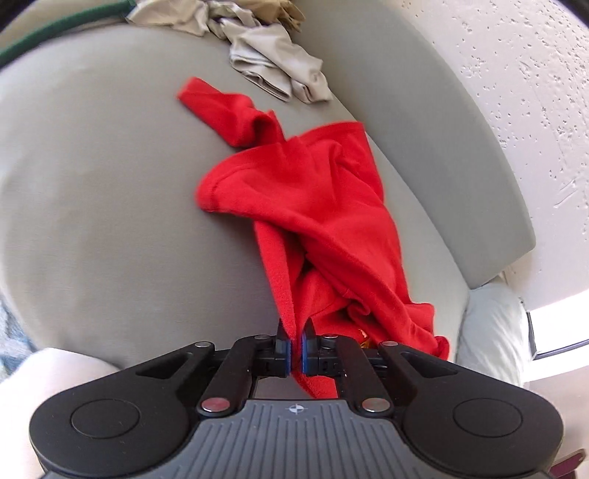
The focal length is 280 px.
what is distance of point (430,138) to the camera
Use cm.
Approx. 49.3 centimetres

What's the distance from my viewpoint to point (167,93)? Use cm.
Approx. 22.8 centimetres

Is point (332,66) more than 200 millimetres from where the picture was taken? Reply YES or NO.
YES

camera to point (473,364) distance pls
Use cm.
Approx. 44.9 centimetres

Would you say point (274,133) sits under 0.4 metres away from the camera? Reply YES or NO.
YES

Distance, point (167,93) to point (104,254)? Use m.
Approx. 0.193 metres

